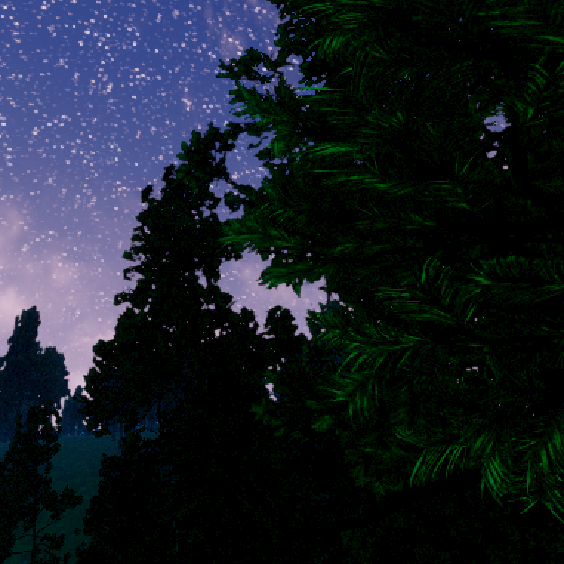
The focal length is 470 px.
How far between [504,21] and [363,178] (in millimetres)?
761

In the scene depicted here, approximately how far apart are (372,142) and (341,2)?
1.78 feet

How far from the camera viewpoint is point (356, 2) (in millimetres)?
1659

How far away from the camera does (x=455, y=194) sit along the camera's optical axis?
2.20m

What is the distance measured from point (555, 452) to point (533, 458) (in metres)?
0.08

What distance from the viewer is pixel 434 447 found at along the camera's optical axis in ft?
6.38

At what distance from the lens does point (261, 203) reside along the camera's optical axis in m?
7.12

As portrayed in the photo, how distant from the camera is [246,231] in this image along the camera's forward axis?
8.30ft

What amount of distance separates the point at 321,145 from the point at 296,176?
0.97 m

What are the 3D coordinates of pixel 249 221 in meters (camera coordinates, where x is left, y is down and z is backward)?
(0.18, -0.33, -2.47)

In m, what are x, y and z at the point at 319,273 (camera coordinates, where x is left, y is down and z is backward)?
(-0.21, -0.08, -2.93)

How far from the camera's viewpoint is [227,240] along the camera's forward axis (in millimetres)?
2525

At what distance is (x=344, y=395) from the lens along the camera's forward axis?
3023 millimetres

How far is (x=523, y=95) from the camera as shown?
72.2 inches

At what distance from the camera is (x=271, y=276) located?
118 inches

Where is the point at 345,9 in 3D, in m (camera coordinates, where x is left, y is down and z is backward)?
(-0.24, -1.03, -1.69)
